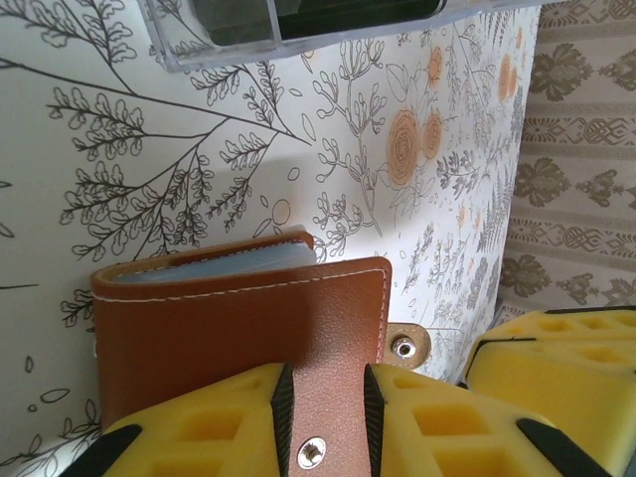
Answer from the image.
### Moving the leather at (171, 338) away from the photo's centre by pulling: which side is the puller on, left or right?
left

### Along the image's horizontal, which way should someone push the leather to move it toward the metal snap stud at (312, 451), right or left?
right

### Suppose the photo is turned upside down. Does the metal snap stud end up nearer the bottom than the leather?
no

